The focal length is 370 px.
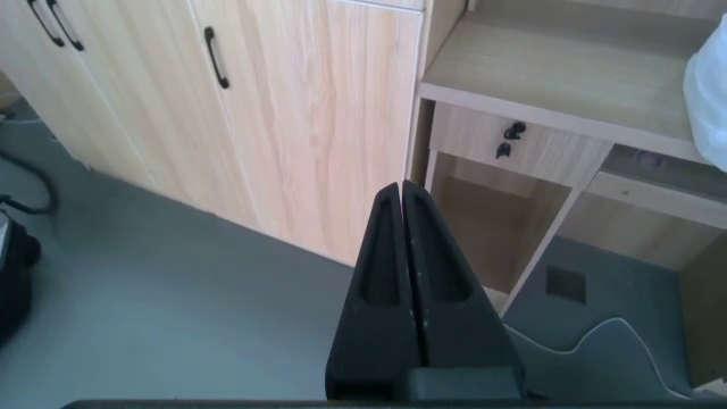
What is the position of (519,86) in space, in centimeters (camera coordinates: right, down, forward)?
(23.8, -19.7, 56.0)

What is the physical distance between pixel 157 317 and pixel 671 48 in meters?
1.201

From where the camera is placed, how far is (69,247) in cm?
105.6

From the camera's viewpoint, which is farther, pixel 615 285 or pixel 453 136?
pixel 615 285

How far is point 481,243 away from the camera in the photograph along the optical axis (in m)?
0.980

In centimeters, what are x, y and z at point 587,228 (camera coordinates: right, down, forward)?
(65.0, 2.9, 107.7)

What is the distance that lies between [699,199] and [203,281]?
103.4 cm

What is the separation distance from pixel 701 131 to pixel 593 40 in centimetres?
27.7

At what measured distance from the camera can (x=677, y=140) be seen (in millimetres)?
488

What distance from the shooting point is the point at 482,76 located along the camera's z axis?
1.893 ft

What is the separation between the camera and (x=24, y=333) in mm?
919

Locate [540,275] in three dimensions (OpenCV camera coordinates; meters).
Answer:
(0.494, 0.156, 1.038)

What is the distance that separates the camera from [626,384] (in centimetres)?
87.9

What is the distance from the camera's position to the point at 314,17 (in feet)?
1.809

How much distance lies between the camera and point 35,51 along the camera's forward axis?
0.852 m

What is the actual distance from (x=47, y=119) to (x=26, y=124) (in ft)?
1.306

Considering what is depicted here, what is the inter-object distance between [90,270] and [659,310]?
1.500m

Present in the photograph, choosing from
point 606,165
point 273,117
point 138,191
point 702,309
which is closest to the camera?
point 606,165

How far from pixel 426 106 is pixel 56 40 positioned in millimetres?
784

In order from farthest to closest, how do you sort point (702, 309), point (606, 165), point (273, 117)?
point (702, 309), point (273, 117), point (606, 165)

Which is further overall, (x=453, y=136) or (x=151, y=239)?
(x=151, y=239)

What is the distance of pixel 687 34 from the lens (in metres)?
0.664

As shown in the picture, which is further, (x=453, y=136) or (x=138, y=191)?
(x=138, y=191)
